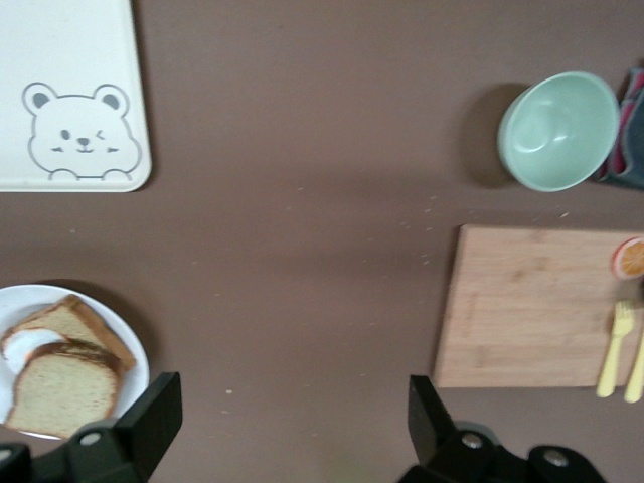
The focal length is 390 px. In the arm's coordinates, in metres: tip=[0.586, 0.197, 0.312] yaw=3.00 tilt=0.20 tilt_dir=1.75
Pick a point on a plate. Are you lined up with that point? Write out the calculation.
Plate: pixel (126, 342)
Where the gripper would land: (295, 213)
Gap right in the image ≈ -0.212 m
Gap up in the image ≈ -0.149 m
Image right, in the arm's axes = (cos(yaw), sin(yaw)) = (cos(3.00), sin(3.00)) = (-0.990, 0.141)
Image up, in the arm's axes = (-sin(yaw), cos(yaw)) = (-0.141, -0.990)
Move = gap right × image right + gap up × image up = -0.212 × (-0.990, 0.141) + (-0.149) × (-0.141, -0.990) = (0.231, 0.118) m
Target = tip + move = (0.586, 0.197) + (0.231, 0.118) = (0.817, 0.315) m
Length of the move = √(0.231² + 0.118²) = 0.259 m
Lined up (within 0.02 m)? 0.259 ≥ 0.02, so no
